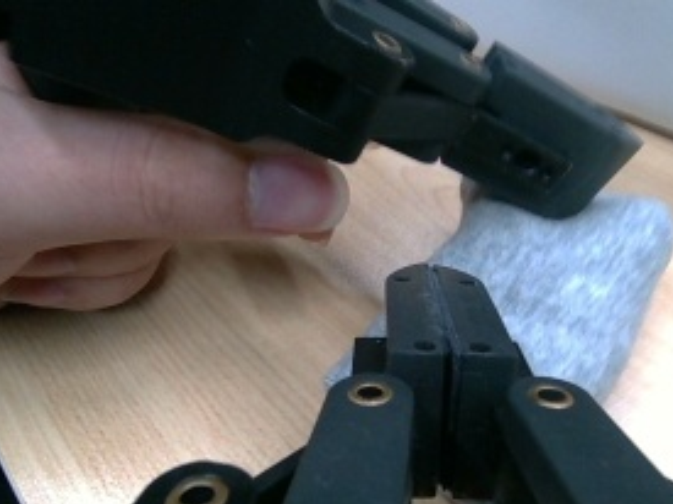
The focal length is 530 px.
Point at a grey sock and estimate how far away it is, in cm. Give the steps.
Location: (568, 272)
Opposite edges: (458, 229), (645, 307)
Span in the image = √((645 − 458)² + (307 − 229)²) = 203 px
Physical span ≈ 4.4 cm
Distance = focal length × physical span ÷ span in the image = 530 × 4.4 ÷ 203 = 11.5 cm
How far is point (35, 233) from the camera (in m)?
0.080
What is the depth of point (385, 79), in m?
0.068
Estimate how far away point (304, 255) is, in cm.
15.9
